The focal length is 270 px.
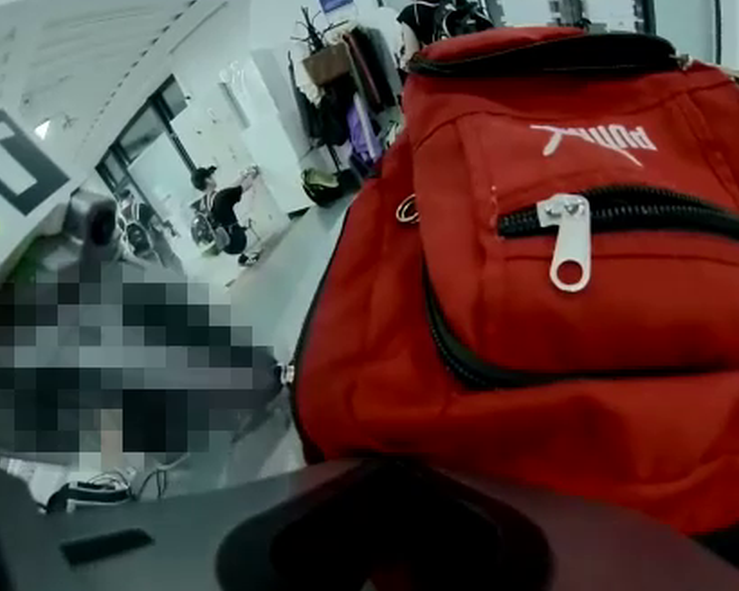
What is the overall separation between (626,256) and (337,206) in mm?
2658

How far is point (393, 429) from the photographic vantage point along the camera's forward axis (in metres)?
0.096

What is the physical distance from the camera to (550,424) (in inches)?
2.44

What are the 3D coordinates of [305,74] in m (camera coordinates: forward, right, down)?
(1.939, -0.556, -1.838)

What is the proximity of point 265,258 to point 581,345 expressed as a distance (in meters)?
2.581

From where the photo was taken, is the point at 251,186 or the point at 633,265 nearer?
the point at 633,265

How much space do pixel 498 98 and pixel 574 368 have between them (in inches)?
6.99

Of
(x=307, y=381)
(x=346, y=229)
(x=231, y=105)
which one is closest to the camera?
(x=307, y=381)

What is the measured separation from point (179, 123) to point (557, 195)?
3.805 m

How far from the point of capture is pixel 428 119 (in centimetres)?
17.6

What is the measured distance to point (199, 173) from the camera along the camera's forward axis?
2.038 meters

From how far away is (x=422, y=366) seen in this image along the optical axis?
113 millimetres

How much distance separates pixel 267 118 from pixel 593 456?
307.7 cm

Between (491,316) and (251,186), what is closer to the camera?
(491,316)

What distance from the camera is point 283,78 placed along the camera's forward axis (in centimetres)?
227.1

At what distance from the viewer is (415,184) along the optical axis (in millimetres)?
160

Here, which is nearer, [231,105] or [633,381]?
[633,381]

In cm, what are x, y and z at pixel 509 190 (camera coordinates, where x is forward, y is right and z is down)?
(10.5, 5.9, -4.7)

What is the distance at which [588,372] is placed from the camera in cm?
7.1

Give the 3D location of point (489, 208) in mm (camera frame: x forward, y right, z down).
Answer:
(108, 51, -38)

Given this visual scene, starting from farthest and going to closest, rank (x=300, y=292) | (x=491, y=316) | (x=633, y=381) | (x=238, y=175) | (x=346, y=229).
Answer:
(x=238, y=175) > (x=300, y=292) > (x=346, y=229) > (x=491, y=316) > (x=633, y=381)

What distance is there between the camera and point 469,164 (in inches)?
4.92

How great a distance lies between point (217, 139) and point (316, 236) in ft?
5.630
